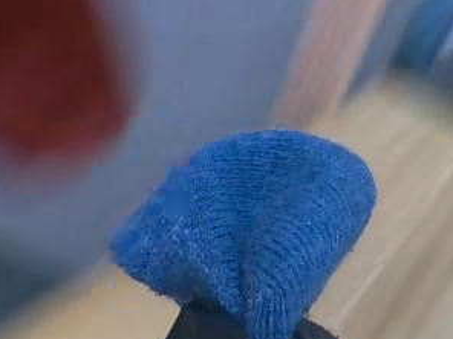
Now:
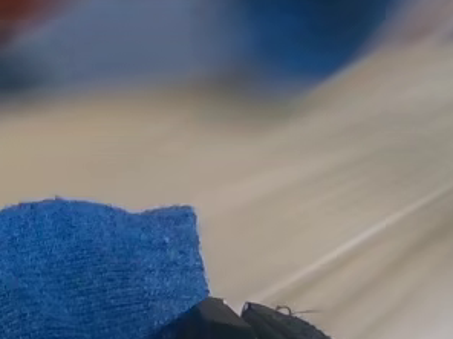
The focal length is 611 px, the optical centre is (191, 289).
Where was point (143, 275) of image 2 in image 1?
moved
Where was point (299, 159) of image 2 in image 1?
hidden
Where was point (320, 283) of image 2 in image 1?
out of view
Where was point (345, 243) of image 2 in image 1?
out of view
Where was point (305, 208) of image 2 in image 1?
out of view
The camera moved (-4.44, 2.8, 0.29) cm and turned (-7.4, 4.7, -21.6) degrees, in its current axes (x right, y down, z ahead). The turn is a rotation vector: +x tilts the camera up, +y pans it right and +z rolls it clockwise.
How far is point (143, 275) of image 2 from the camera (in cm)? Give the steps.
In image 1: it moved, so can't triangulate
Depth by eye ≈ 9.9 cm
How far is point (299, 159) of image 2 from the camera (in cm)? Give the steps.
In image 1: hidden, so can't triangulate
Depth by eye ≈ 27.4 cm
